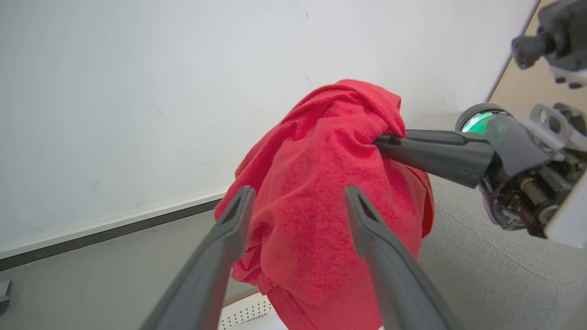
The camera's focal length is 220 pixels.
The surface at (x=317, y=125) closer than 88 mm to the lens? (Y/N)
N
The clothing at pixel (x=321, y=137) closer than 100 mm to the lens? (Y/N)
N
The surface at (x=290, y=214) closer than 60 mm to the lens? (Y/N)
N
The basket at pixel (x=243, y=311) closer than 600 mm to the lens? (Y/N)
Y
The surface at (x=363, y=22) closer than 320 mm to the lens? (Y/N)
N
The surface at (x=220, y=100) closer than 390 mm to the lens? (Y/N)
N
